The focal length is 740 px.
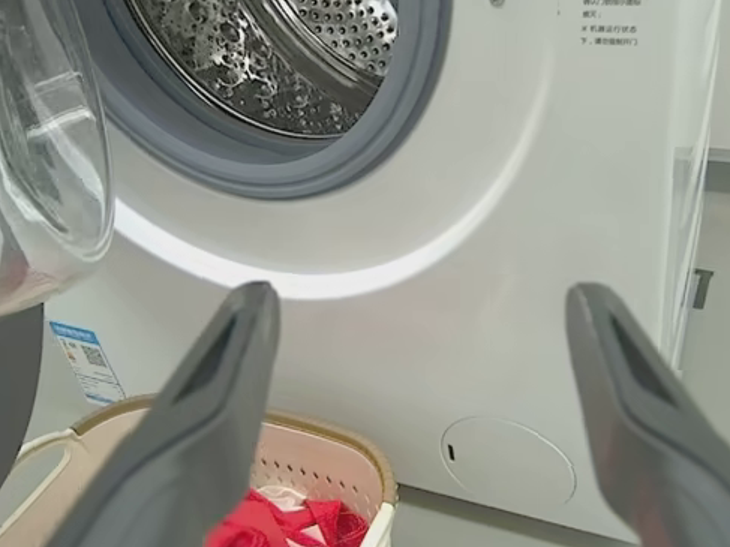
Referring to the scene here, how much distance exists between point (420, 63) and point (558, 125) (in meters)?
0.096

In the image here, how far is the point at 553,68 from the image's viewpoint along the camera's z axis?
404 mm

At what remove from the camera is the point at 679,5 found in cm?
36.3

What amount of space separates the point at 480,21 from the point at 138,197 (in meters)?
0.334

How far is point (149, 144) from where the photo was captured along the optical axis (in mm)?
590

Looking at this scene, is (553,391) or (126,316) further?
(126,316)

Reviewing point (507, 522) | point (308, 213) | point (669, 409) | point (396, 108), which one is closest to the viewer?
point (669, 409)

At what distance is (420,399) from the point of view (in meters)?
0.590

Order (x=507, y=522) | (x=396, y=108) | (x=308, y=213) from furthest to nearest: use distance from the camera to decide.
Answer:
1. (x=507, y=522)
2. (x=308, y=213)
3. (x=396, y=108)

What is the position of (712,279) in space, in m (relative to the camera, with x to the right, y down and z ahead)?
(0.436, 0.007, 0.901)

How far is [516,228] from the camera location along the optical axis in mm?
466

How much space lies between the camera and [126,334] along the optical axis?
0.718m

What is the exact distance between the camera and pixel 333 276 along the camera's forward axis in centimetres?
57.4

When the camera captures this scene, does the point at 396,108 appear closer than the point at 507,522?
Yes

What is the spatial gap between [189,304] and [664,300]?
38.9cm

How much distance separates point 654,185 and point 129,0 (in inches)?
17.62

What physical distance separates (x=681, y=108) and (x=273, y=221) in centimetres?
30.8

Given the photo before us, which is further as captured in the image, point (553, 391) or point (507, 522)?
point (507, 522)

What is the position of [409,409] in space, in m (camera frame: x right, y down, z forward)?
(0.036, 0.113, 0.603)

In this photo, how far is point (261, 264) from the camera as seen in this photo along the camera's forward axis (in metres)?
0.599

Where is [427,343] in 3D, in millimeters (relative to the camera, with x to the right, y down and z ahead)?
(47, 54, 553)

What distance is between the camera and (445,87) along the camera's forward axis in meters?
0.460

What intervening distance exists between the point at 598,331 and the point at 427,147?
1.303 ft
